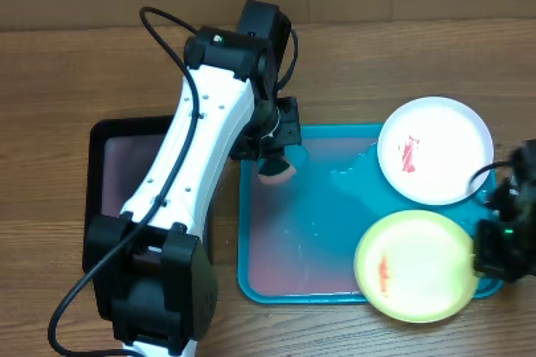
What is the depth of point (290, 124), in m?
0.769
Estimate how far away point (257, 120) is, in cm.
69.9
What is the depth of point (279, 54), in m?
0.697
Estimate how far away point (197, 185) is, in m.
0.526
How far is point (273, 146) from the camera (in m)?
0.763
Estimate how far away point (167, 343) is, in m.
0.548
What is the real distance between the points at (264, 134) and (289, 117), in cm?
5.3
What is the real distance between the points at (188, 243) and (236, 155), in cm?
29.9
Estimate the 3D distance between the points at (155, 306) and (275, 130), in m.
0.301
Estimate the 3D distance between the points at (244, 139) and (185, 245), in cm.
29.8
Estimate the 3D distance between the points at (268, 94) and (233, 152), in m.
0.147
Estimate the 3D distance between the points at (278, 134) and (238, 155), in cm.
5.8
